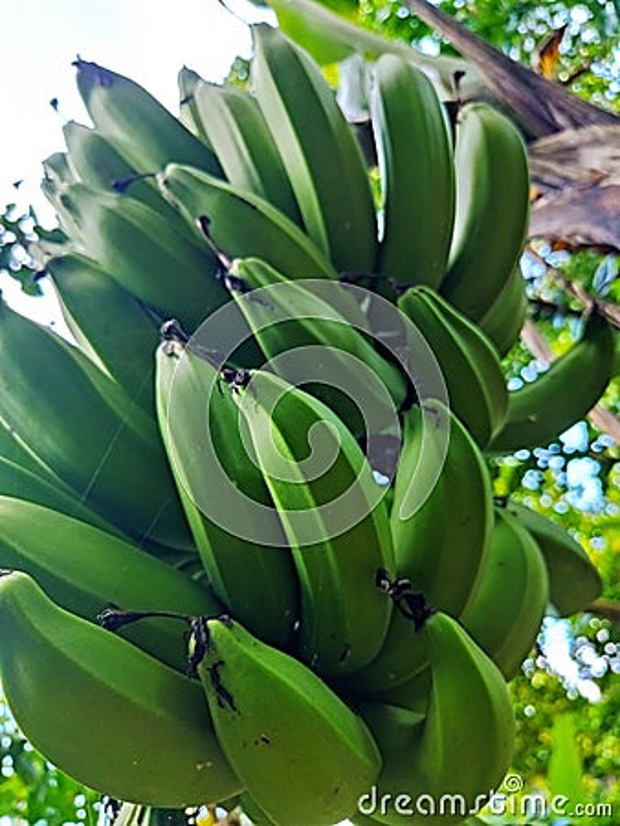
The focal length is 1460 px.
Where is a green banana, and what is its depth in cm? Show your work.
Pixel: (226, 496)
Endpoints: (167, 342), (281, 647)
Size in the image = sqrt((281 - 167)**2 + (647 - 342)**2) = 326 px
Real size ~ 12.5 cm
Distance from the camera = focal length * real size / size in the image = 1460 * 12.5 / 326 = 56.0 cm
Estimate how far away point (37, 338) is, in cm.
61.1
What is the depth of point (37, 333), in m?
0.61
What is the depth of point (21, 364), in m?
0.60
